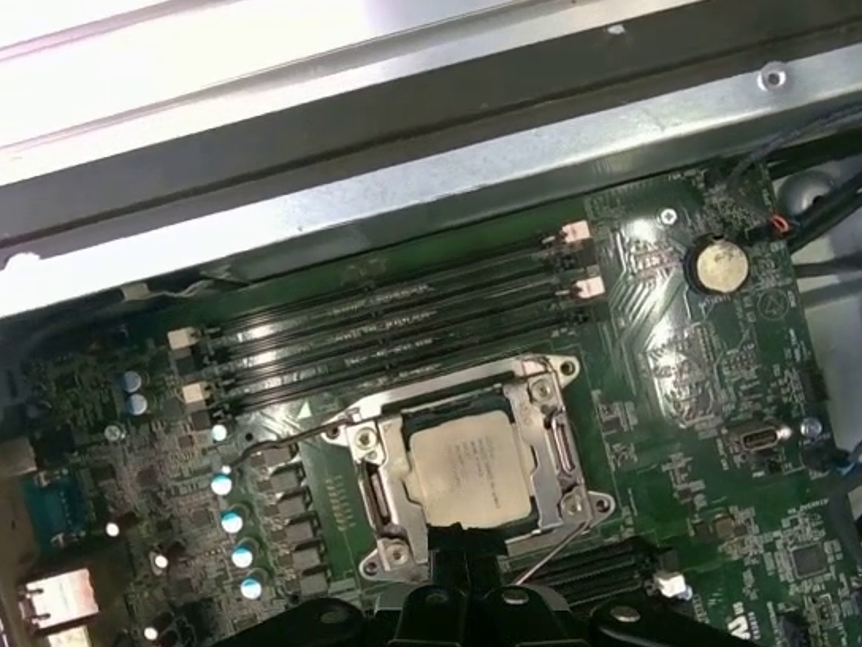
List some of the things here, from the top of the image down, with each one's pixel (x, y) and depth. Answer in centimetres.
1. black RAM slot: [344, 352], 24.4 cm
2. black RAM slot: [444, 359], 24.4 cm
3. blue silver capacitor: [130, 381], 23.7 cm
4. blue silver capacitor: [137, 405], 23.7 cm
5. metal CPU socket: [492, 446], 23.9 cm
6. blue silver capacitor: [221, 484], 23.8 cm
7. blue silver capacitor: [232, 520], 23.7 cm
8. blue silver capacitor: [244, 554], 23.8 cm
9. blue silver capacitor: [251, 589], 24.1 cm

